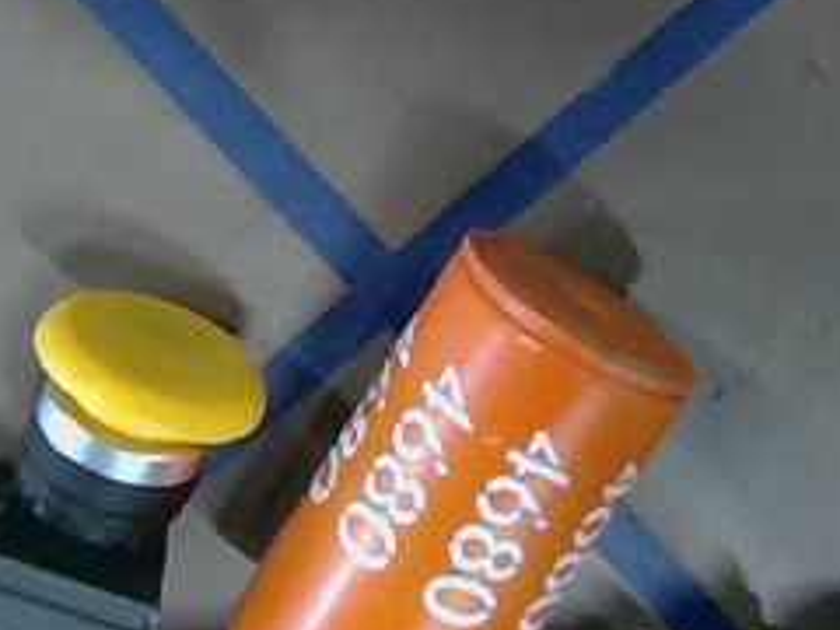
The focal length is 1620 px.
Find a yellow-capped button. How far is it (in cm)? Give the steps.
Pixel: (148, 369)
Opposite edges: (43, 369), (257, 369)
Size in pixels = 257 - 43 = 214 px
Physical size ≈ 3.6 cm
Depth = focal length · physical size / size in pixels = 1620 · 3.6 / 214 = 27.3 cm
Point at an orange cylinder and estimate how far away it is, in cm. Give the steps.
Pixel: (516, 411)
Opposite edges: (340, 438), (564, 582)
Size in pixels = √((564 - 340)² + (582 - 438)²) = 266 px
Physical size ≈ 4.1 cm
Depth = focal length · physical size / size in pixels = 1620 · 4.1 / 266 = 25.0 cm
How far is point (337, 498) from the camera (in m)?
0.250
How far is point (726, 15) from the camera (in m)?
0.286
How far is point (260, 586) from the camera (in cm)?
25.5
